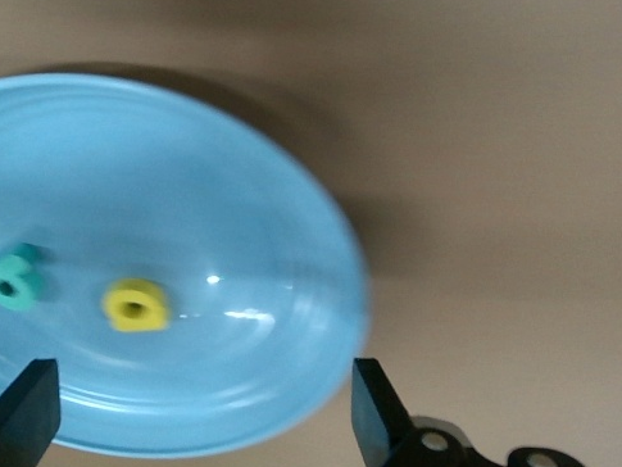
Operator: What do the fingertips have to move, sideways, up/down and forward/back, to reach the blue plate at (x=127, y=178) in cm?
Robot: Left by 3 cm, then up by 6 cm, then forward by 3 cm
